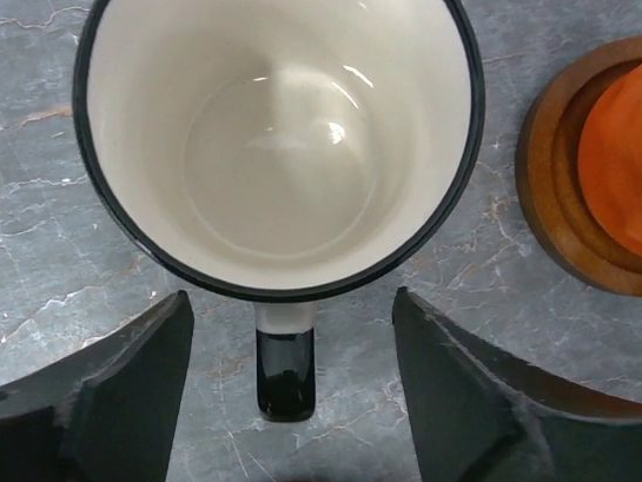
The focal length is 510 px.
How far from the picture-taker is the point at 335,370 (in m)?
0.212

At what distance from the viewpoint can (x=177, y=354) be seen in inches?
5.09

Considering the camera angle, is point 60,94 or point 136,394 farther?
point 60,94

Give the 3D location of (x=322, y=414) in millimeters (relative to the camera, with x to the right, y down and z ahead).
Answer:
(0, 72, 211)

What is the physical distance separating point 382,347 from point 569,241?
8.8 cm

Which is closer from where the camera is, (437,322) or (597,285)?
(437,322)

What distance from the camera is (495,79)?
0.223 m

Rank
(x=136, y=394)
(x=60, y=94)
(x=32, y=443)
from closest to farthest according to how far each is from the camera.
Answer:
(x=32, y=443) < (x=136, y=394) < (x=60, y=94)

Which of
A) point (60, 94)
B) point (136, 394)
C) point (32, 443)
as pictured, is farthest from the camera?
point (60, 94)

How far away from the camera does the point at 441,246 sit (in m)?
0.218

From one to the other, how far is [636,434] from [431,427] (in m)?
0.070

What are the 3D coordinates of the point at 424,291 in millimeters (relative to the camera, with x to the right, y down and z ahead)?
(43, 21, 217)

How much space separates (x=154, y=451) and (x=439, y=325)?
0.224 feet

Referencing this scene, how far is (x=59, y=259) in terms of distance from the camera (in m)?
0.204

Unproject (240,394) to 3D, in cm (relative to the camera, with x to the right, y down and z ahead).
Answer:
(-3.3, 6.3, 20.9)

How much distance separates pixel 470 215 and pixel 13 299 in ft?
0.634

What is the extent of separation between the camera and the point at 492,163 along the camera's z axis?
0.221 metres

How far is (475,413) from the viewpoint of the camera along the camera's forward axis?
0.277 ft

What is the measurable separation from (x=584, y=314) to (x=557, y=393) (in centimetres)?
16.5

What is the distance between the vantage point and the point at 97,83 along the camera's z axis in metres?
0.107

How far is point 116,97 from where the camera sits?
0.369 feet

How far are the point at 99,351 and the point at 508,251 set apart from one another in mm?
175

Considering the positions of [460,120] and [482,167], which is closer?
[460,120]
